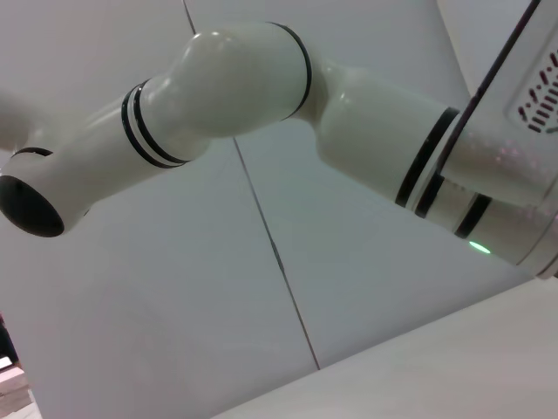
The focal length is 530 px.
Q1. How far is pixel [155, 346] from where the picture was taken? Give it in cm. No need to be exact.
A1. 80 cm.

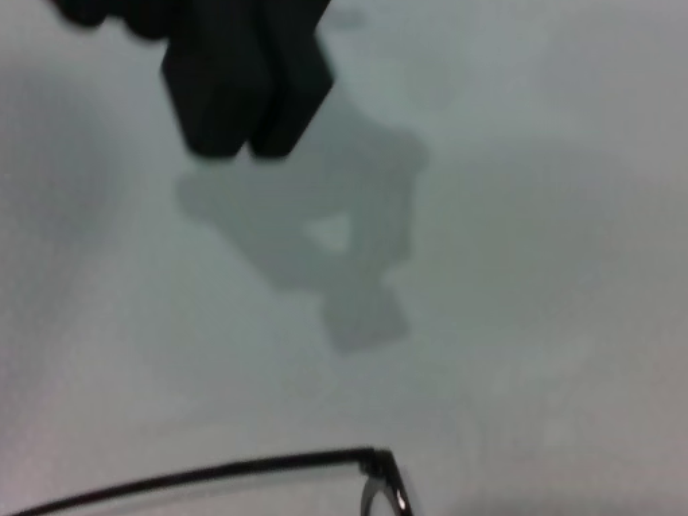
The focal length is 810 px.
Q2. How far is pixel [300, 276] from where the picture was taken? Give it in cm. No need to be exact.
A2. 26 cm.

